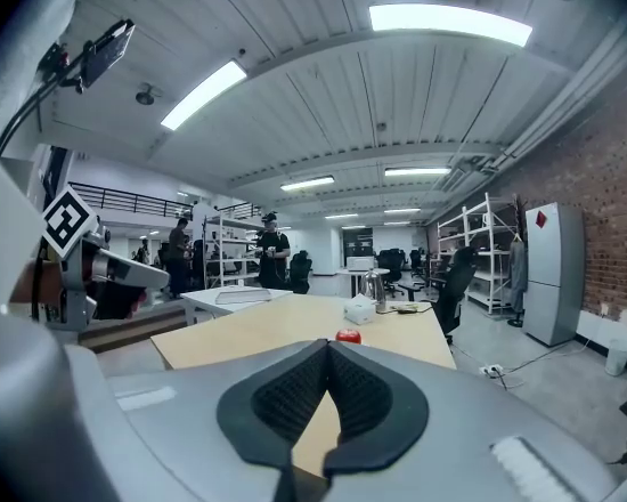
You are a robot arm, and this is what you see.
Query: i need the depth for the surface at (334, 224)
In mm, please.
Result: 5512 millimetres.
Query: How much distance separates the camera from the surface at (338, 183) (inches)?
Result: 163.8 inches or so.
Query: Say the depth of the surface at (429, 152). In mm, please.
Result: 2219 millimetres.
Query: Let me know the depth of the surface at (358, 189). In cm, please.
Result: The depth is 450.0 centimetres.
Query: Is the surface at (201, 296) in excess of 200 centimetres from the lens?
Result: no
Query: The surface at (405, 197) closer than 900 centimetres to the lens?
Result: yes
